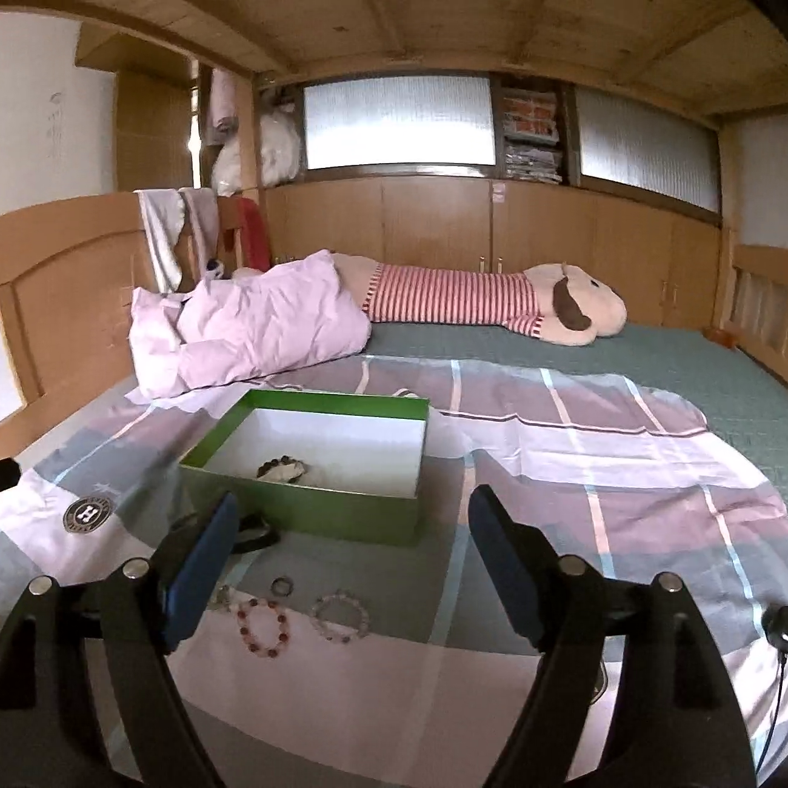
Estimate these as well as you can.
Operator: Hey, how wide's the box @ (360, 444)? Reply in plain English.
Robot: Around 11.7 in, I'd say.
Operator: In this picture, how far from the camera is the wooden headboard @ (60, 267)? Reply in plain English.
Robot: Its depth is about 21.0 in.
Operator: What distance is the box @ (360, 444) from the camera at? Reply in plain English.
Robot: It's roughly 21.4 in from the lens.
